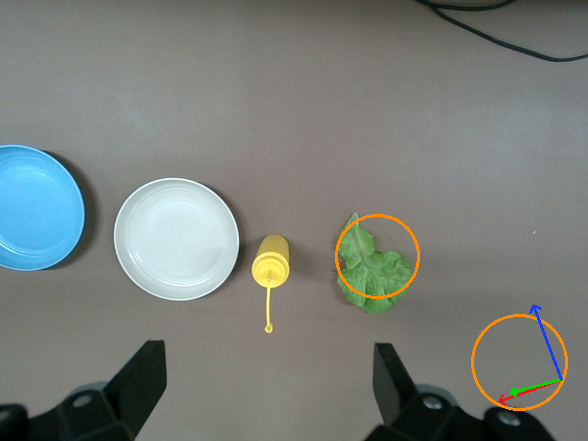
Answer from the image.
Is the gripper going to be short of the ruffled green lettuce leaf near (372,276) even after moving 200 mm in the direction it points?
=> yep
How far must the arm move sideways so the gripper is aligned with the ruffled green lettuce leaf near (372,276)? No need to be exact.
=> 140 mm to the right to line up with the ruffled green lettuce leaf near (372,276).
